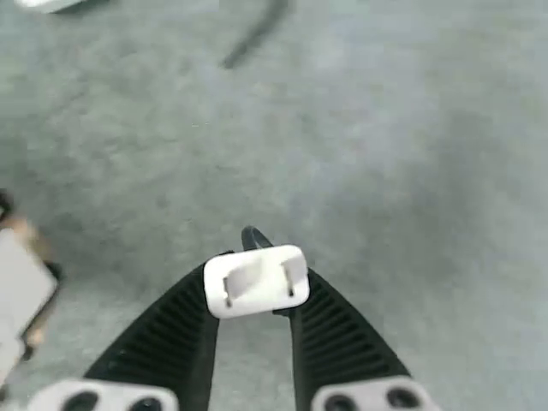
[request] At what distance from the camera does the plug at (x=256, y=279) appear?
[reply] 10.7 cm
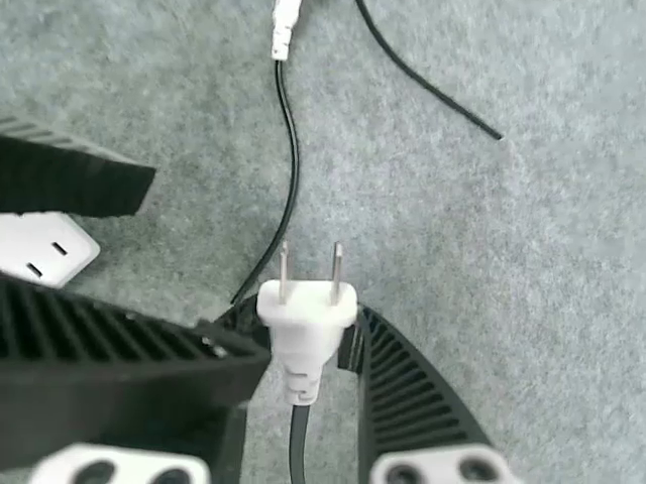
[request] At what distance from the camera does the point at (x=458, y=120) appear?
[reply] 26.6 cm
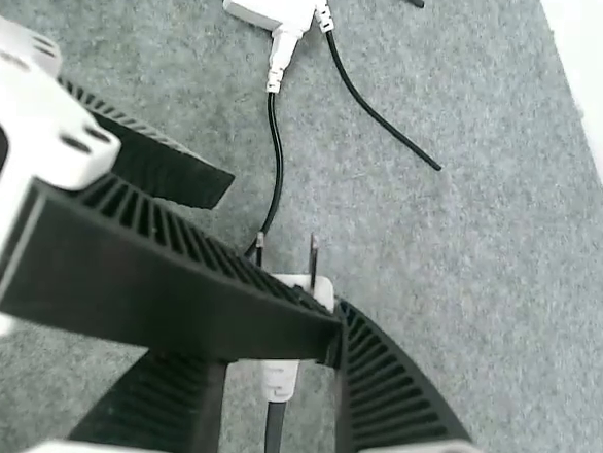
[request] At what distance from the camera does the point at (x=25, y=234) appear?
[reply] 7.2 cm
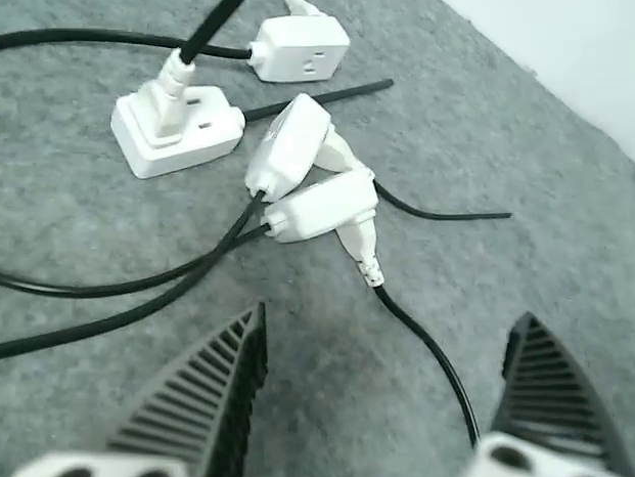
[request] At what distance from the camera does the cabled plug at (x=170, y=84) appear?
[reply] 16.2 cm
